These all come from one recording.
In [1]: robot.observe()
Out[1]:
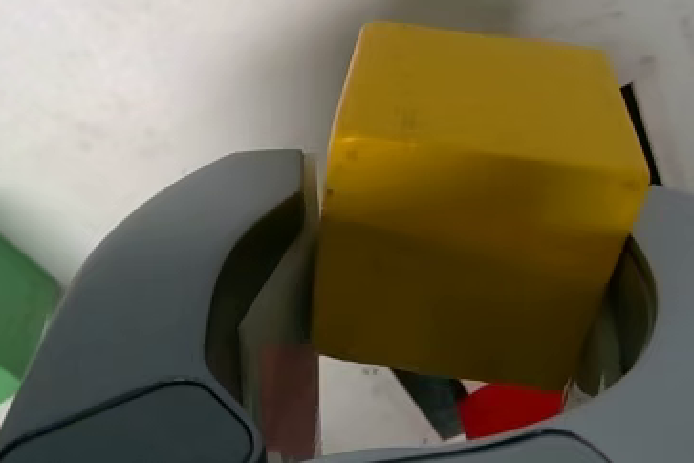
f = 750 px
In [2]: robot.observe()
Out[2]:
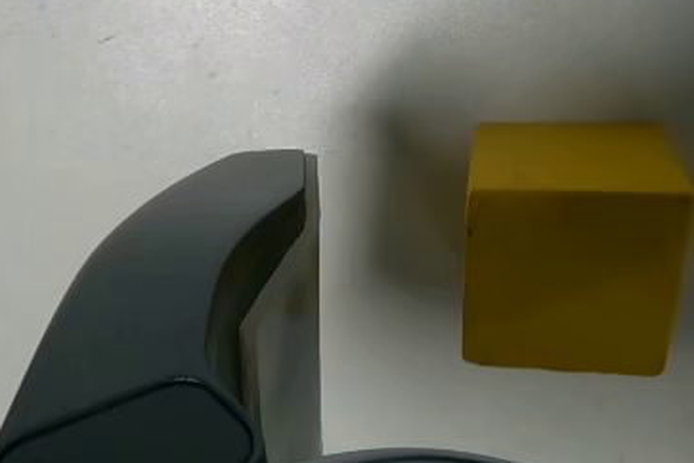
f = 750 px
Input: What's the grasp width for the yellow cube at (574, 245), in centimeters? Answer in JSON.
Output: {"result_cm": 4.1}
